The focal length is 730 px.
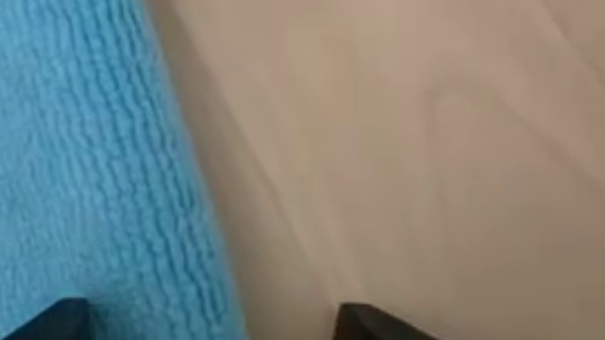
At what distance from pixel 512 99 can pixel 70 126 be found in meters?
0.066

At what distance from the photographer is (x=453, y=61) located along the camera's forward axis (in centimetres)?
11.0

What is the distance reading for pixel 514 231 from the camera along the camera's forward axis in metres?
0.105

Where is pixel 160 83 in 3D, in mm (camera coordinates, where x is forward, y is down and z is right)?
(115, -14, -23)

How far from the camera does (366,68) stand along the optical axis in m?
0.112

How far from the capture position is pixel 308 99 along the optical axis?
0.373 feet

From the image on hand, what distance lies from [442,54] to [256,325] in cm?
4.8

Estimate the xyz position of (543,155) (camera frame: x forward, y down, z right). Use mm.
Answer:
(106, -2, 31)

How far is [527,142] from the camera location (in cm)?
10.6

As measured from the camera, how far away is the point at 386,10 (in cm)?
11.3

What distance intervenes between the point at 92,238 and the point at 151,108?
2.3 cm

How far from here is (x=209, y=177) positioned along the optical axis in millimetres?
116

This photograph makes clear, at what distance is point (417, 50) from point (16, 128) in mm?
66

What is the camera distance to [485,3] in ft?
0.361

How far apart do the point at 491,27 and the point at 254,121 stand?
3.6 cm

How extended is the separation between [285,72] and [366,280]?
0.034 m

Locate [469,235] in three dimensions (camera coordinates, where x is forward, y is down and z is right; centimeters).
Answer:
(10.6, 0.9, 2.2)

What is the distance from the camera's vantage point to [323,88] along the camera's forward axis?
0.113 m
